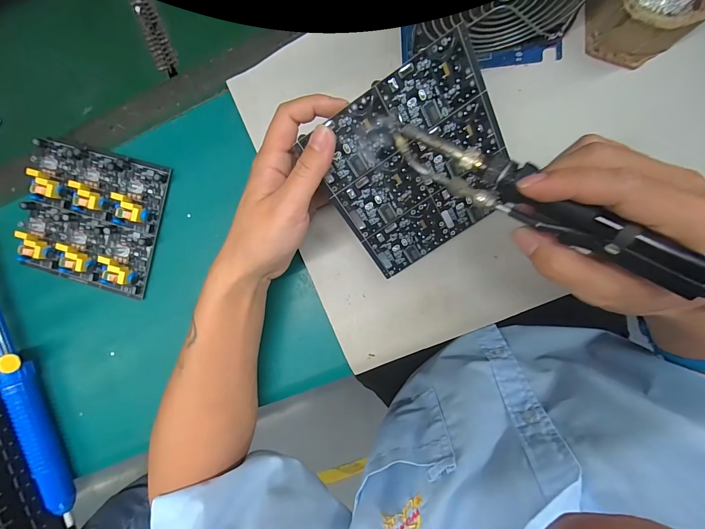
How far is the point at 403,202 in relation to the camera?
0.885 feet

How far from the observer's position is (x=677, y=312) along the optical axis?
212mm

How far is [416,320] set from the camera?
31.6 cm

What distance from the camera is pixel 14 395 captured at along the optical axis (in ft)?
1.111

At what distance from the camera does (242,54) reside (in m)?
0.317

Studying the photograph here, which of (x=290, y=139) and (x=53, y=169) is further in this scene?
(x=53, y=169)

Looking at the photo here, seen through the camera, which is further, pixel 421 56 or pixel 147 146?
pixel 147 146

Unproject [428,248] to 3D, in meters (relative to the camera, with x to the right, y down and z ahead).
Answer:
(0.068, -0.015, 0.295)

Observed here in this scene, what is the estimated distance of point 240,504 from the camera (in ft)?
0.887

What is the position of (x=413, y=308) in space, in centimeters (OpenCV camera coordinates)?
(5.8, 4.2, 31.6)

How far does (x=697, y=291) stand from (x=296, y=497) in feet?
0.995

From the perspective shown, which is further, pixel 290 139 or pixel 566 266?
pixel 290 139

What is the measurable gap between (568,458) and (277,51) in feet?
1.361

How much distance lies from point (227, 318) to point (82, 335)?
211mm

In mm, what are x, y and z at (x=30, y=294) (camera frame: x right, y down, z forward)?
(-342, 32, 353)

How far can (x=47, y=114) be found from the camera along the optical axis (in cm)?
34.8

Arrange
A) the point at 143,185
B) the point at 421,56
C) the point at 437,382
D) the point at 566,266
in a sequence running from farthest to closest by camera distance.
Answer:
the point at 437,382
the point at 143,185
the point at 421,56
the point at 566,266

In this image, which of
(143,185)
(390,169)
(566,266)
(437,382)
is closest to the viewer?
(566,266)

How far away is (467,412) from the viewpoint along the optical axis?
0.998 ft

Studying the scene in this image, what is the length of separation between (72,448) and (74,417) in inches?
1.37

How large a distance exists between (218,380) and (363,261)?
0.533ft

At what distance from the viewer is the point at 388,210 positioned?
27.0 centimetres

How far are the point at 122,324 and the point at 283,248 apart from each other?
0.761 feet
